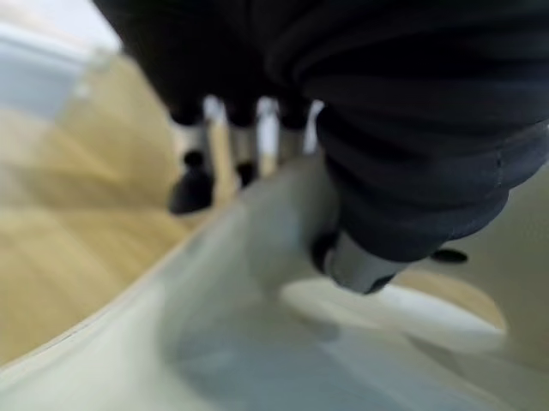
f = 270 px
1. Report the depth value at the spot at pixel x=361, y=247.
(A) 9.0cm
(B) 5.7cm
(A) 9.0cm
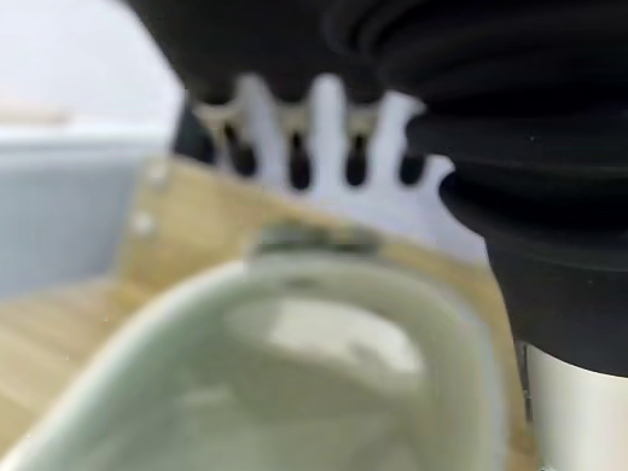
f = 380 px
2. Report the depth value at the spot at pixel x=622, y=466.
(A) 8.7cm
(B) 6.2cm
(A) 8.7cm
